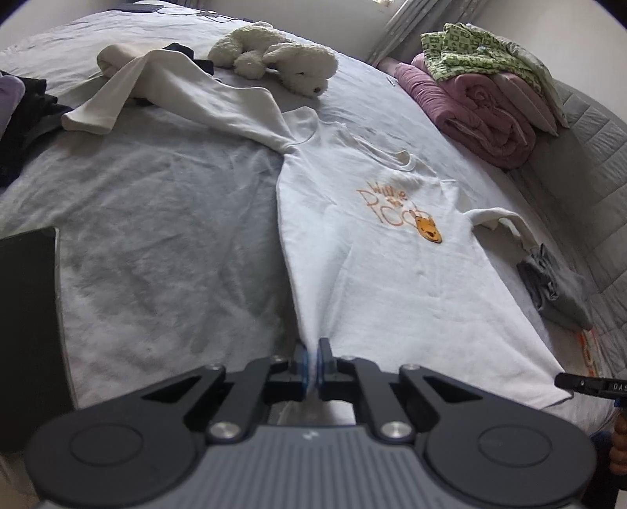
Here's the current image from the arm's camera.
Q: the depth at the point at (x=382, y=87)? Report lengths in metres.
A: 0.956
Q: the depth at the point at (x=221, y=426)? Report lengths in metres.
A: 0.061
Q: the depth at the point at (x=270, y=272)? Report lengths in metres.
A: 0.232
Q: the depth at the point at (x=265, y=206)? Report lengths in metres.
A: 0.274
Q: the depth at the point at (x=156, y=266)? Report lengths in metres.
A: 0.192
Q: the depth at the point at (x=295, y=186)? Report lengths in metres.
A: 0.294
